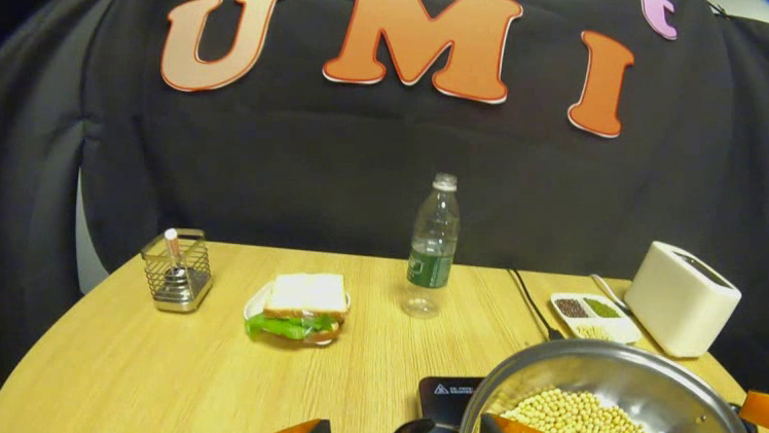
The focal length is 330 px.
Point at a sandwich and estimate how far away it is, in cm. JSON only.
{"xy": [305, 305], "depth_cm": 41.0}
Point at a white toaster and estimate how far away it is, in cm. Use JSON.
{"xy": [680, 298], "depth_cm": 39.6}
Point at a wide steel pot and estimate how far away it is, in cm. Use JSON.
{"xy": [653, 406], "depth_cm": 23.9}
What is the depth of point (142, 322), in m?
0.350
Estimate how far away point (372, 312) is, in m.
0.493
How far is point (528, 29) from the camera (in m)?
0.457
